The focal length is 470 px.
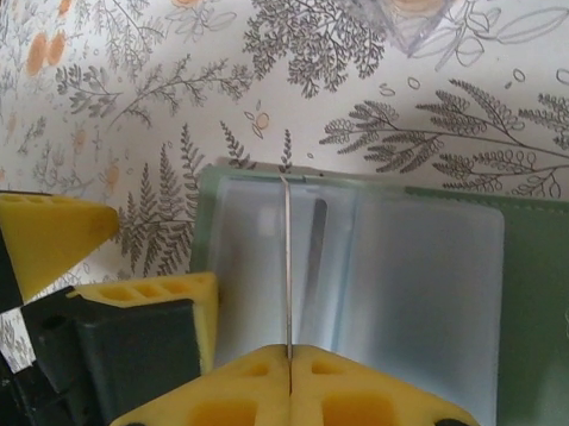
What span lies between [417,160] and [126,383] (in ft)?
0.387

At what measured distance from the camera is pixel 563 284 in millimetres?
123

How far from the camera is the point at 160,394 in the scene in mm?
155

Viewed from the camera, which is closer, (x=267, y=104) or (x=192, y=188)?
(x=267, y=104)

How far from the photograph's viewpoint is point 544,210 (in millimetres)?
129

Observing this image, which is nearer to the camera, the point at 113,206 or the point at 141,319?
the point at 141,319

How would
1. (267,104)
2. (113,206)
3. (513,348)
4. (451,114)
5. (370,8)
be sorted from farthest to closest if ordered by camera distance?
(113,206)
(267,104)
(370,8)
(451,114)
(513,348)

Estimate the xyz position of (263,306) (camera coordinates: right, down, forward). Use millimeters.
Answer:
(-8, 36, 182)

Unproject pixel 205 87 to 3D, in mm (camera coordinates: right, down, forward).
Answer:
(-41, -65, 237)

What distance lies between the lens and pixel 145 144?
0.873 ft

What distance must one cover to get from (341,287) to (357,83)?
0.077m

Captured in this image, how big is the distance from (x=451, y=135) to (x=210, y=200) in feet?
0.368

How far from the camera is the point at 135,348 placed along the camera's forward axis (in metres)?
0.143

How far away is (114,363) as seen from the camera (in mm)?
140

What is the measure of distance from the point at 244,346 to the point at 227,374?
0.112 m

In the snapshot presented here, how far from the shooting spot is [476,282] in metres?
0.132

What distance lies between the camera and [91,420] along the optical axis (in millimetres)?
144

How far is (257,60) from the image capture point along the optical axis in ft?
0.704

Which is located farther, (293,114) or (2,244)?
(2,244)

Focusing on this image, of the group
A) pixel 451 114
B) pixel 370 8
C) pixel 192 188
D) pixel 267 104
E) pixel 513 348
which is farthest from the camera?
pixel 192 188

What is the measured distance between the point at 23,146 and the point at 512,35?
383 mm

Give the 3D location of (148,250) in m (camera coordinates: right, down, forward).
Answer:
(-0.074, 0.020, 0.252)
